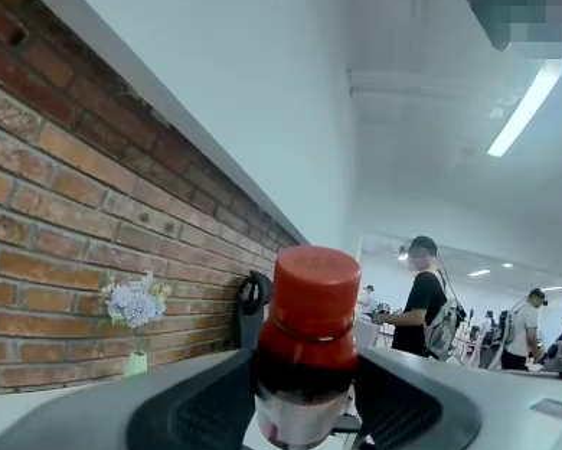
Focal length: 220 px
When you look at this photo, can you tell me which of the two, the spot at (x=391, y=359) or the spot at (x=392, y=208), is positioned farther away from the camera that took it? the spot at (x=392, y=208)
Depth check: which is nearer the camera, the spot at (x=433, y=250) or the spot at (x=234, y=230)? the spot at (x=234, y=230)
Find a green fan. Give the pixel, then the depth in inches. I can't spot any green fan.
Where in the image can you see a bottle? (x=307, y=348)
